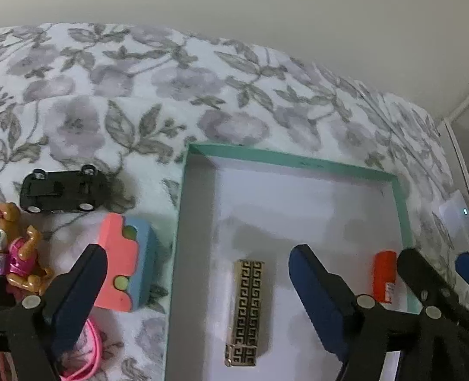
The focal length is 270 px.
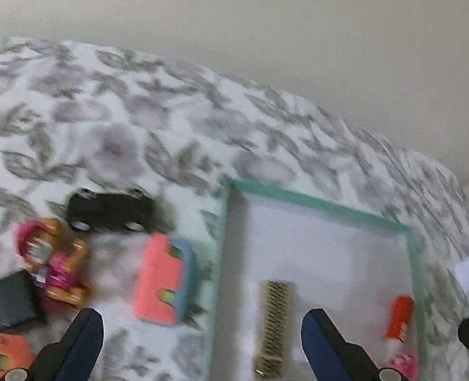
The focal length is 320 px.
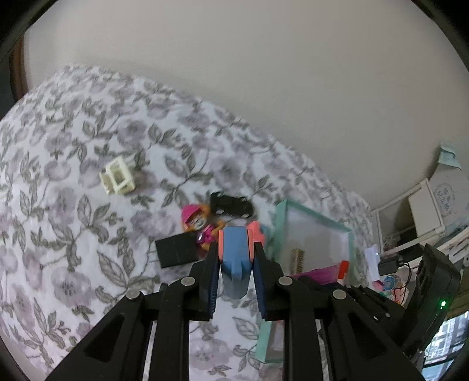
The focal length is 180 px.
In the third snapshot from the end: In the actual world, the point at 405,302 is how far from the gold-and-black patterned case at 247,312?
174 mm
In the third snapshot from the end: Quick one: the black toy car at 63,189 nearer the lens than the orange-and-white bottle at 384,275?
yes
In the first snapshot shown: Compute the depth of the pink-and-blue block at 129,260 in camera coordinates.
167 mm
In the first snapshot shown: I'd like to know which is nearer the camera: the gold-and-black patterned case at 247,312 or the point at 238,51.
the gold-and-black patterned case at 247,312
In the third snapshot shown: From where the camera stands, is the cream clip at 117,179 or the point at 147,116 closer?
the cream clip at 117,179
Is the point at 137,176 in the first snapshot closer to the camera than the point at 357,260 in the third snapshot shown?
yes
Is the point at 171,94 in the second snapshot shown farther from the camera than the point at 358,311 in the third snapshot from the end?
yes
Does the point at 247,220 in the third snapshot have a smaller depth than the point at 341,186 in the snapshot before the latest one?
yes
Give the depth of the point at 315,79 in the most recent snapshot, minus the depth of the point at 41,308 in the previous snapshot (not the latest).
134 mm
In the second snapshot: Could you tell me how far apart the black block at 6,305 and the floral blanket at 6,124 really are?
211 mm
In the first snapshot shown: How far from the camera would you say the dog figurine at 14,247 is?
139 mm
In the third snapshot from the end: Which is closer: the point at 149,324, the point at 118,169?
the point at 149,324
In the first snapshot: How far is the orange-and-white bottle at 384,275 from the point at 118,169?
262 mm
